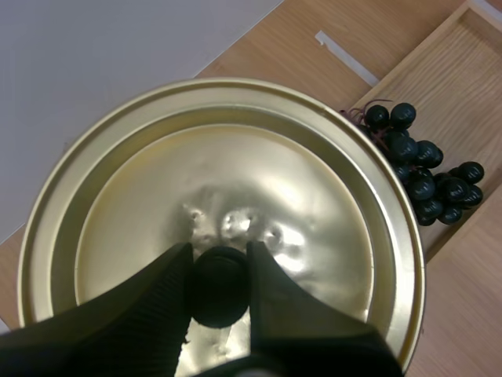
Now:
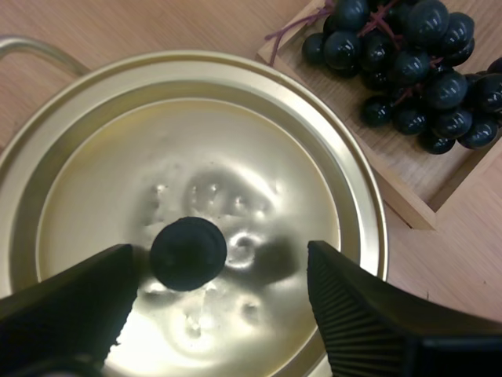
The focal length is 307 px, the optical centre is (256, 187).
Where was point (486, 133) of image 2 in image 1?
[455, 214]
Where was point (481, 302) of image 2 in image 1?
[468, 339]
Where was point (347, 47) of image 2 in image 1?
hidden
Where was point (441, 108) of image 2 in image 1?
[419, 199]
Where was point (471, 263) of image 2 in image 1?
[458, 307]
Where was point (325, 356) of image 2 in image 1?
hidden
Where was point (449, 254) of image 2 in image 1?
[440, 299]
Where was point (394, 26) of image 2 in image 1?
[388, 143]
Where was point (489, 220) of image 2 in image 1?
[472, 275]
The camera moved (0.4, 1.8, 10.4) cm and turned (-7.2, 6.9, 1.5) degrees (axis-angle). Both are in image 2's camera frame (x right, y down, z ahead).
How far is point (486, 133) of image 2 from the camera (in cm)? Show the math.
Match in image 1: (455, 214)
Lens distortion: small
With the camera's turn undone = (455, 214) rotated by (7.2, -6.9, -1.5) degrees = (406, 170)
Shift in x = 406 - 486 = -80 px
Pixels from centre = 406 - 256 = 150 px
Depth = (focal length · move right - pixels from centre · move ahead) / shift = (307 · 0.4 - 150 · 10.4) / (-80) = (122.8 - 1560) / (-80) = -1437.2 / (-80) = 18.0 cm
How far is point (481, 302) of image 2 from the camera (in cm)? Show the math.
Match in image 1: (468, 339)
Lens distortion: small
With the camera's turn undone = (468, 339) rotated by (7.2, -6.9, -1.5) degrees = (412, 281)
Shift in x = 412 - 481 = -69 px
Pixels from centre = 412 - 256 = 156 px
Depth = (focal length · move right - pixels from centre · move ahead) / shift = (307 · 0.4 - 156 · 10.4) / (-69) = (122.8 - 1622.4) / (-69) = -1499.6 / (-69) = 21.7 cm
